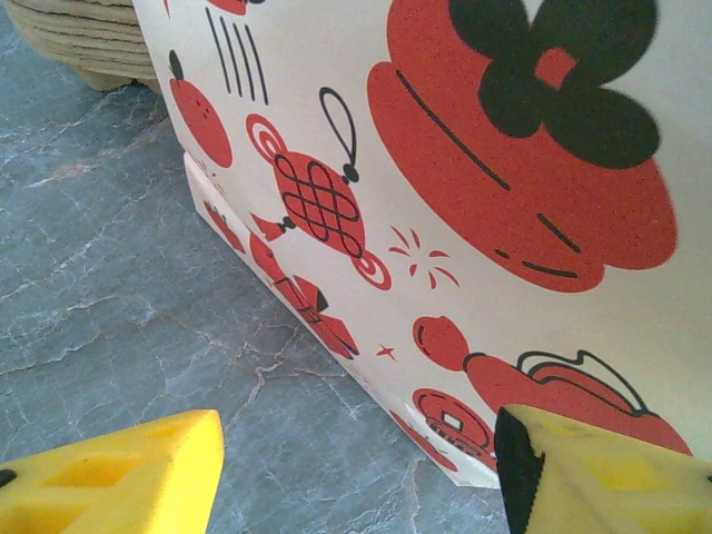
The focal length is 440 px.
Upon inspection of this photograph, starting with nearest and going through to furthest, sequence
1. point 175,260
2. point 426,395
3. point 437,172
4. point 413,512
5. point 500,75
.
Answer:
point 500,75 < point 437,172 < point 426,395 < point 413,512 < point 175,260

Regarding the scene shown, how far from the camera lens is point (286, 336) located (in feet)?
0.788

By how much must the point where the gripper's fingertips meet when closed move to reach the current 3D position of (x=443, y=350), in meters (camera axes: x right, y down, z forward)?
(0.028, -0.009, 0.044)

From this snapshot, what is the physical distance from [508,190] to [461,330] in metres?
0.052

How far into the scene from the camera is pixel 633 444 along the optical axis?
0.072 meters

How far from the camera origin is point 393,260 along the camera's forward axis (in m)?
0.126

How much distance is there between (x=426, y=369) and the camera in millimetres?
154

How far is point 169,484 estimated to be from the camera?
71 mm

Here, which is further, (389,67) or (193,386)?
(193,386)

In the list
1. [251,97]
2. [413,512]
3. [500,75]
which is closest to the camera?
[500,75]

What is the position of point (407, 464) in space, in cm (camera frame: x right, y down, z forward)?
(3.0, 10.2, 22.7)

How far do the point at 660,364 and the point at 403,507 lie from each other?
0.559 ft

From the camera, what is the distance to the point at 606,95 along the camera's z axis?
65 mm

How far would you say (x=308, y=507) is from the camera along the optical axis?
0.211 metres

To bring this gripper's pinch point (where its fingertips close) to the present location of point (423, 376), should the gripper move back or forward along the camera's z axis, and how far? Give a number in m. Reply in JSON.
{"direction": "forward", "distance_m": 0.065}

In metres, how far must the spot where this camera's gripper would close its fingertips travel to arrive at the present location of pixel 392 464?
0.149

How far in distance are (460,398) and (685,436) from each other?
67 mm

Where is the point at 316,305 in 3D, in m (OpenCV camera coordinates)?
(-0.015, 0.016, 0.189)

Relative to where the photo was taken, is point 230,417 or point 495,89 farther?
point 230,417

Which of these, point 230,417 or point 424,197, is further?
point 230,417

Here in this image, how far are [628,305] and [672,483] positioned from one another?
0.109ft

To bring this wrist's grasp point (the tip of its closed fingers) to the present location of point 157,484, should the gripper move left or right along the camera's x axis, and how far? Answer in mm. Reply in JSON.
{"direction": "left", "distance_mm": 31}

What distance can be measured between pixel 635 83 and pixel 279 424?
0.680 feet

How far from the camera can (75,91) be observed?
0.272 m

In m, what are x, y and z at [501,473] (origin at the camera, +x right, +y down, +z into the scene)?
(0.031, 0.043, 0.090)

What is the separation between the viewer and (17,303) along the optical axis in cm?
22.0

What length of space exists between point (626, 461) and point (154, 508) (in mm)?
75
